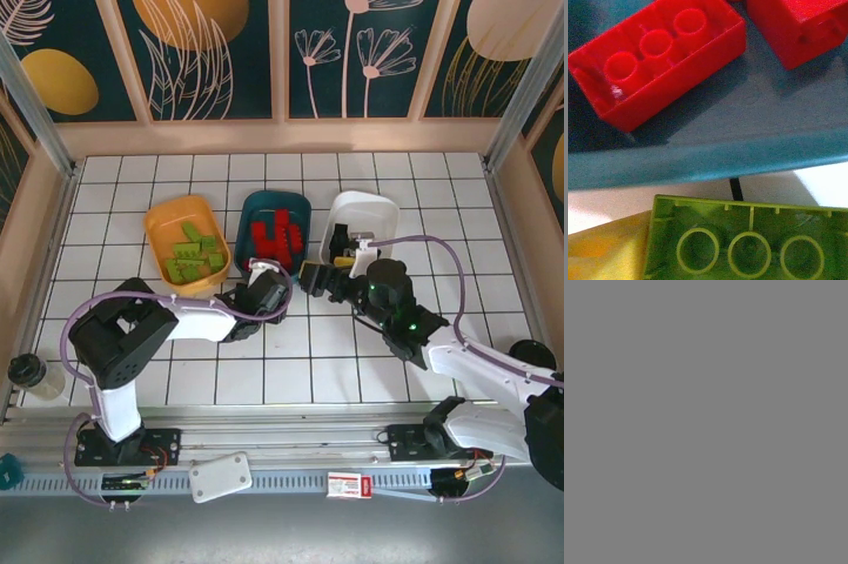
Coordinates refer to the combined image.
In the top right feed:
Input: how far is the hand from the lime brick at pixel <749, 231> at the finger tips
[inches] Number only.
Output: 0.8
